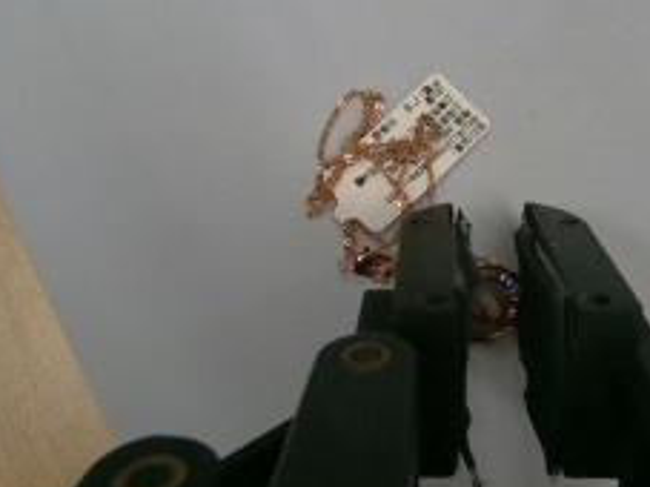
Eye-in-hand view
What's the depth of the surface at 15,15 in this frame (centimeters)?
13.3 cm
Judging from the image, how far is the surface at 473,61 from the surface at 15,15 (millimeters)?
91 mm
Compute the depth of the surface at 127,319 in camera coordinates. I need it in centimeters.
12.3 cm
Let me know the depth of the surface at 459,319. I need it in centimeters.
7.1 cm
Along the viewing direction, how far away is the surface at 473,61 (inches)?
4.5 in
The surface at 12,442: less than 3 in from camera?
No
